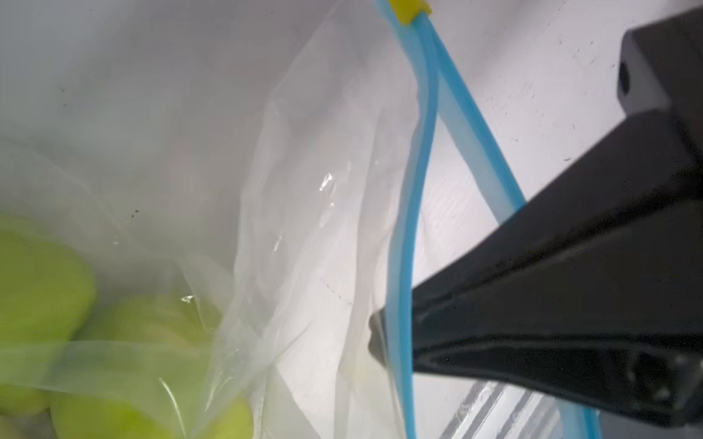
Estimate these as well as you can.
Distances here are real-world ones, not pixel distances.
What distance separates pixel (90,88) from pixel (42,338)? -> Somewhere around 4.3 inches.
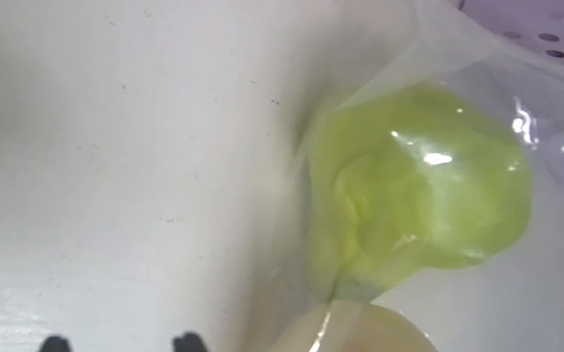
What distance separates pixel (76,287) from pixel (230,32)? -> Somewhere around 3.7 inches.
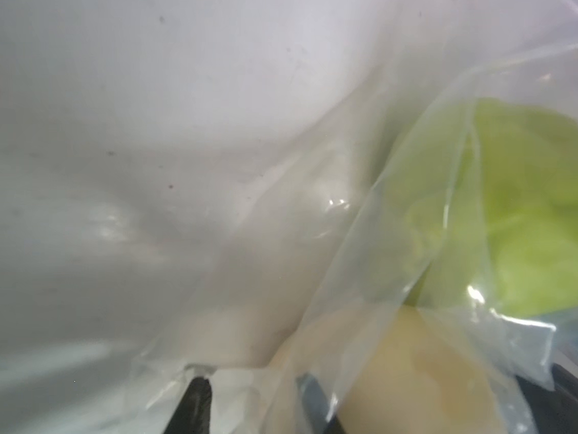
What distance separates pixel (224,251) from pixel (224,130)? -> Somewhere around 1.3 inches.
